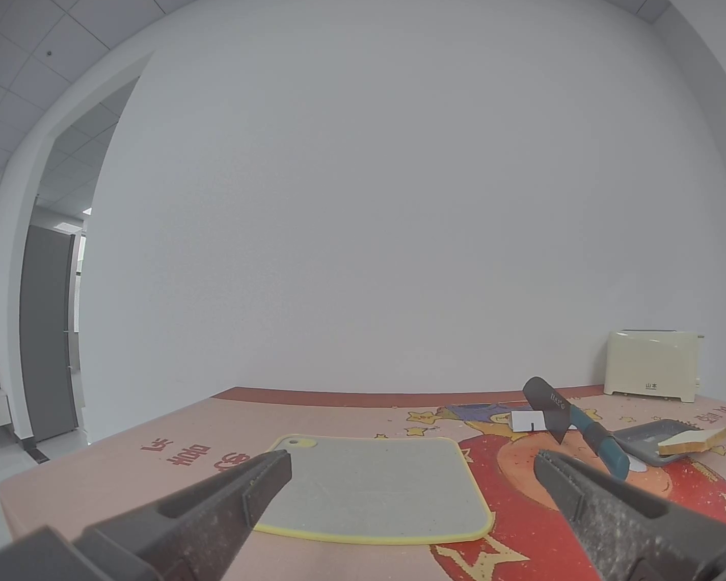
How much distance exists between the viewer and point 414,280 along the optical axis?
2.075 feet

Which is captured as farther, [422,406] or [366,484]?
[422,406]

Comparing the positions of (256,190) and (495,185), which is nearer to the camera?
(495,185)

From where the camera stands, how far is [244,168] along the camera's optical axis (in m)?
0.715

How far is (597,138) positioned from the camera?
575mm

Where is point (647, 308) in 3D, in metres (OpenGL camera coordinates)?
(0.829, -0.025, -0.514)

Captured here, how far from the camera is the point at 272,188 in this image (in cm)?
69.8

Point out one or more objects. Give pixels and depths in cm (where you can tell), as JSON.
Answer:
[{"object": "grey cutting board", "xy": [375, 487], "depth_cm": 22.6}, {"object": "cream toaster", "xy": [655, 364]}, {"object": "teal-handled knife", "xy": [584, 425], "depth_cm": 22.0}]

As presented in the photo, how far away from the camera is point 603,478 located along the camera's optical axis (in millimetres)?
48

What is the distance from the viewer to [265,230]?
690 millimetres

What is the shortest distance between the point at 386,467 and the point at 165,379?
76.9 cm

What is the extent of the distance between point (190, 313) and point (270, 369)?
11.62 inches

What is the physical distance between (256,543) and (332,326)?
0.509 m

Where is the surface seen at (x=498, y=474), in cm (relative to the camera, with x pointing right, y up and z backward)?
(14.8, -20.6, -22.9)

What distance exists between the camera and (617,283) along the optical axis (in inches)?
21.49

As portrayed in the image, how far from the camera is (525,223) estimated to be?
1.990 feet

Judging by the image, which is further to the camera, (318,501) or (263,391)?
(263,391)

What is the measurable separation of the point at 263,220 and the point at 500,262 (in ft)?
2.022
